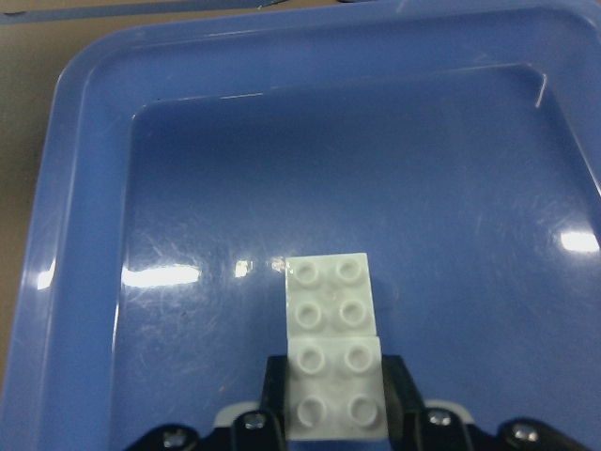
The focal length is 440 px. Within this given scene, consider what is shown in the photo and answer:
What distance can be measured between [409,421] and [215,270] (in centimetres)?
10.3

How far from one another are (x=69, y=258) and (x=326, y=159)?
120 mm

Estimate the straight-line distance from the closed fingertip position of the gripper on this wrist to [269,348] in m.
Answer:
0.03

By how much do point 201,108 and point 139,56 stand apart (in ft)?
0.12

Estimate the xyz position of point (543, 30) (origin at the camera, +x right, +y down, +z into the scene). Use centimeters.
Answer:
(12.1, -9.8, 21.9)

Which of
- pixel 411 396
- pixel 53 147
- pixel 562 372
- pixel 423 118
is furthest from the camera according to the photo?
pixel 423 118

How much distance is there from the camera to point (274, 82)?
22.9 centimetres

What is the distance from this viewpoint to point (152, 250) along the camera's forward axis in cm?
19.5

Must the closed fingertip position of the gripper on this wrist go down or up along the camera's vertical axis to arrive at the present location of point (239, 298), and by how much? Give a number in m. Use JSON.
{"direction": "up", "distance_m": 0.027}

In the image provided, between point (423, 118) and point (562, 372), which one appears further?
point (423, 118)

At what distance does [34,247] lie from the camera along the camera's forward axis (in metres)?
0.17

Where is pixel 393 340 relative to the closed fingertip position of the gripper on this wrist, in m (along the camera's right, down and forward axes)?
(0.025, -0.012, 0.013)

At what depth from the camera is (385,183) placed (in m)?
0.20

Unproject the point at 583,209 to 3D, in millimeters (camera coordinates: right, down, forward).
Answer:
(126, -7, 195)

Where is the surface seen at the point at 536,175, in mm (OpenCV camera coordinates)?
(109, -23, 203)

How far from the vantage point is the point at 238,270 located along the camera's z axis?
189mm

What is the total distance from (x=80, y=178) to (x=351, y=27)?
0.14 metres

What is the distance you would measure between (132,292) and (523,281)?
165 mm

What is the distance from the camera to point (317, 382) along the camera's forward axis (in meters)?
0.15

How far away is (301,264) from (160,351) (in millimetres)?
68

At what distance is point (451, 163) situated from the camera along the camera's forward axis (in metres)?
0.21

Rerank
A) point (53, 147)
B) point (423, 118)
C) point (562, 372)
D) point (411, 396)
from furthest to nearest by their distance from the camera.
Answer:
point (423, 118)
point (53, 147)
point (562, 372)
point (411, 396)

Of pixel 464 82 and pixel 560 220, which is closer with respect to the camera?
pixel 560 220

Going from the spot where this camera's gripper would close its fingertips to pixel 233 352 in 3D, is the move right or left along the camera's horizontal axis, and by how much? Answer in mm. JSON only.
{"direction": "left", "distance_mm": 39}

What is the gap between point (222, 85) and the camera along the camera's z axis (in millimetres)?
228

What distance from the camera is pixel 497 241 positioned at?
0.19 m

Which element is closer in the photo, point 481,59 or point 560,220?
point 560,220
